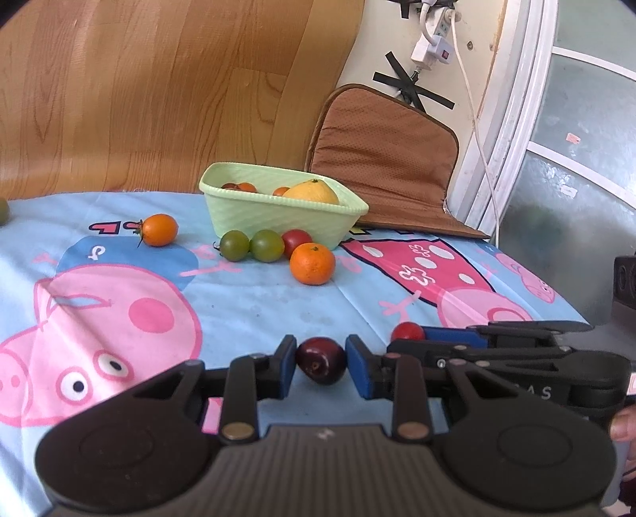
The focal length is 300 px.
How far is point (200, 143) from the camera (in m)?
0.413
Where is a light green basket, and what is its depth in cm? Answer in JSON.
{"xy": [278, 212], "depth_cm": 26.8}
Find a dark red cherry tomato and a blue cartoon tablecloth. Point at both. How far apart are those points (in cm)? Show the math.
Dark red cherry tomato: pixel (320, 366), depth ≈ 14.4 cm
Blue cartoon tablecloth: pixel (246, 294), depth ≈ 21.9 cm
Offset across the image ≈ 6.5 cm
Depth offset = 21.9 - 14.4 = 7.5 cm
Distance = √(offset across the image² + depth offset²) = √(6.5² + 7.5²) = 9.9 cm
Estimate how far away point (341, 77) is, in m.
0.443
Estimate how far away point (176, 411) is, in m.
0.062
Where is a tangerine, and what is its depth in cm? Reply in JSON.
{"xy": [312, 263], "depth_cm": 23.9}
